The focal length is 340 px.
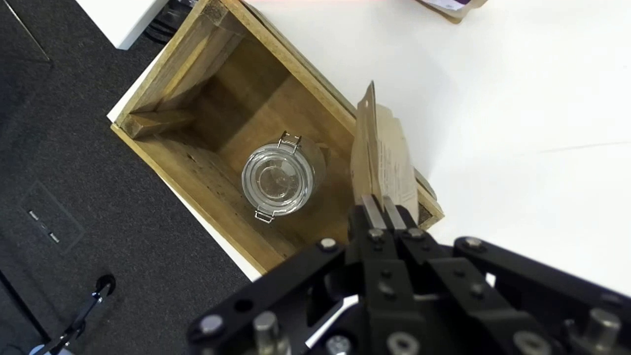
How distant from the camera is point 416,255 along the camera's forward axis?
4.58 inches

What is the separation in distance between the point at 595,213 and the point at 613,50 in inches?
8.31

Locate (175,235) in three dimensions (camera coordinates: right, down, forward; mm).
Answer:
(-618, 267, 1542)

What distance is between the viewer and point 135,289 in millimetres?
1666

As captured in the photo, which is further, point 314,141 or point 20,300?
point 20,300

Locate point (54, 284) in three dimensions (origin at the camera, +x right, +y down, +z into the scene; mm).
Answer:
(-1344, 566, 1774)

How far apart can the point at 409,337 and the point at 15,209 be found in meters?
2.231

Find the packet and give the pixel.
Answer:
(365, 153)

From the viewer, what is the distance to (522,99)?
1.468 ft

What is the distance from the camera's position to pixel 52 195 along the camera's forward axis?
163.2cm

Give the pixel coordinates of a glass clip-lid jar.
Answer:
[277,179]

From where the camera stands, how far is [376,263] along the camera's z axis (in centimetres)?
10.2

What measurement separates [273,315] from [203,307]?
1.710 metres

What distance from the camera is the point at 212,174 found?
498mm

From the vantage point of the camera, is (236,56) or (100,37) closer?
(236,56)

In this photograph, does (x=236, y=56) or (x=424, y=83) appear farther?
(x=236, y=56)

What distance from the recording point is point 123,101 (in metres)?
0.567

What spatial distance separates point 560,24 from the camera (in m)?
0.420

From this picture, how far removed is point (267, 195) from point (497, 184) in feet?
1.064
